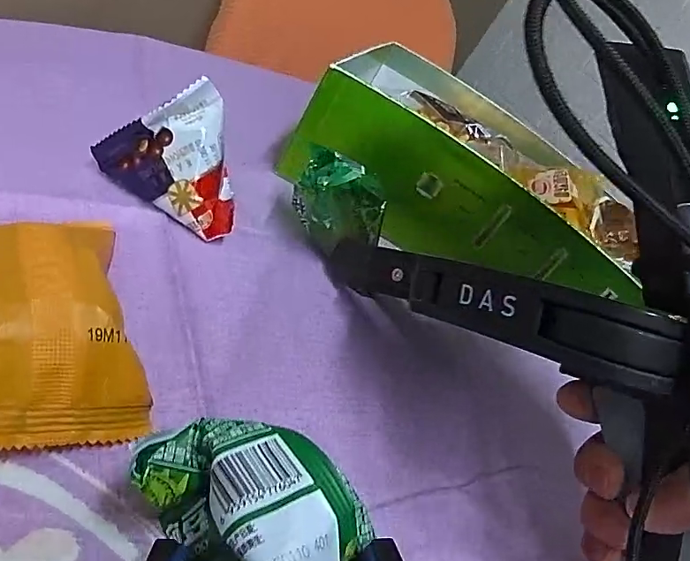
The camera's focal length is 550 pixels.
> camera distance: point (183, 407) less than point (144, 64)? Return a boolean.
True
> Please estimate how far point (392, 420) lies from point (144, 64). Round it.
11 in
> Checking: how far is point (640, 405) from my camera right now? Round it.
5 in
> Can you estimate how far point (640, 405) is from point (304, 364)? Round it.
4 in
> What is the depth value of point (304, 364)? Round it.
7 in
> In this image, which is closer: point (392, 420) or point (472, 99)?
Point (392, 420)
> Distance from point (472, 99) to point (605, 272)? Round it.
9 in
> What depth would a depth sensor at the camera report for point (605, 272)? Round it.
10 in
